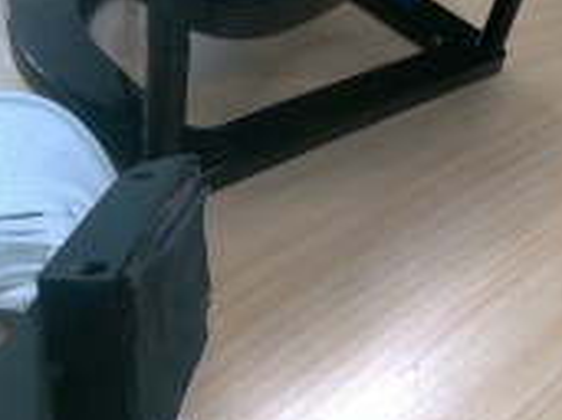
Q1. farther from camera: the point at column 284, row 257 or the point at column 264, row 388?
A1. the point at column 284, row 257

Q2. Relative to the camera, is the point at column 47, row 349 nearer than the point at column 461, row 31? Answer yes or no.
A2. yes

Q3. Which has the lower depth value, the point at column 165, row 251 or the point at column 534, row 260?
A3. the point at column 165, row 251

